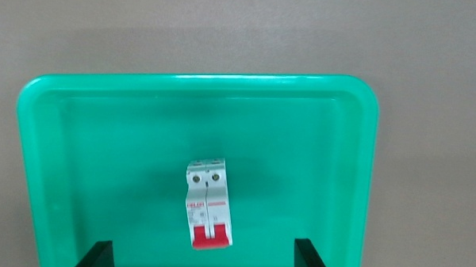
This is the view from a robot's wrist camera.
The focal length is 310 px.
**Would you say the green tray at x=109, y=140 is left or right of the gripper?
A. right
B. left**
B. left

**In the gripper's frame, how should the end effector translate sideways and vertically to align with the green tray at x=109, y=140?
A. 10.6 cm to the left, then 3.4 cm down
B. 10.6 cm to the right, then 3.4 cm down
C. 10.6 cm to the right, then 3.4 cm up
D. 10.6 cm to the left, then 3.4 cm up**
D. 10.6 cm to the left, then 3.4 cm up

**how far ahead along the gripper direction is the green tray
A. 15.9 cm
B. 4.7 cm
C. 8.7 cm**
A. 15.9 cm

